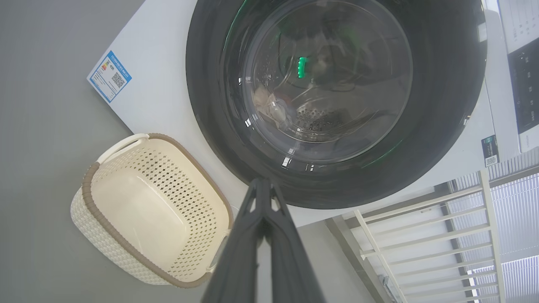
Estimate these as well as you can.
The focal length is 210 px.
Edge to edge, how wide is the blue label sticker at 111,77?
~72 millimeters
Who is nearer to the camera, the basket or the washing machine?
the washing machine
